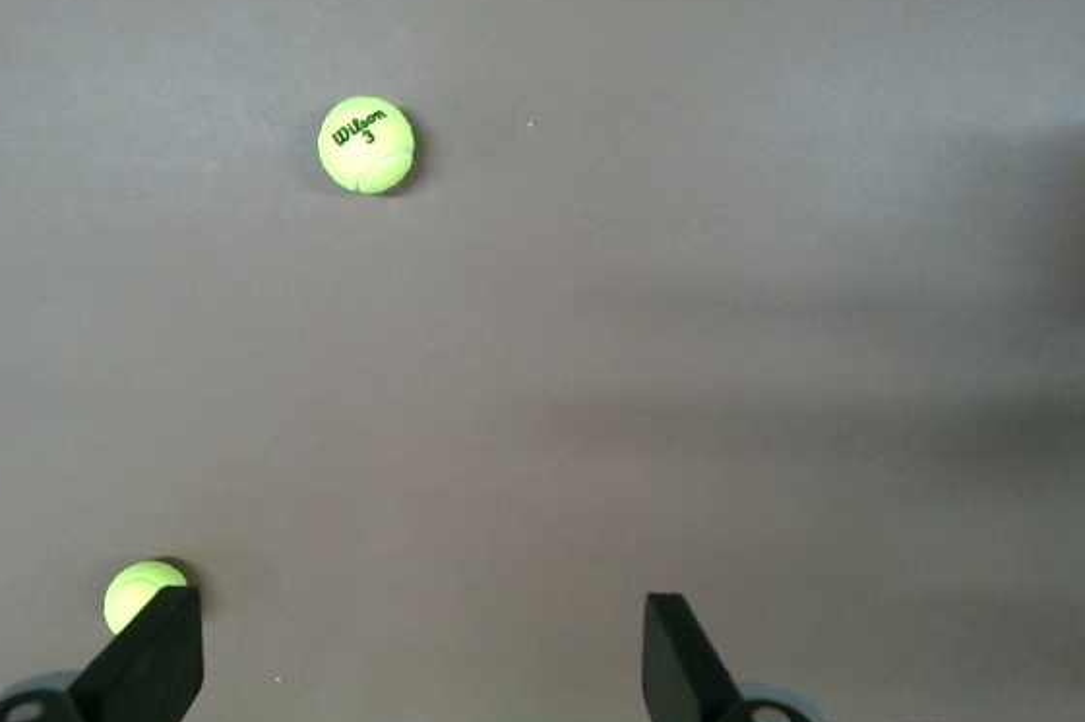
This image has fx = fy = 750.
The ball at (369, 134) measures 6.7 centimetres across.
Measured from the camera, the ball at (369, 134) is 52.2 centimetres away.
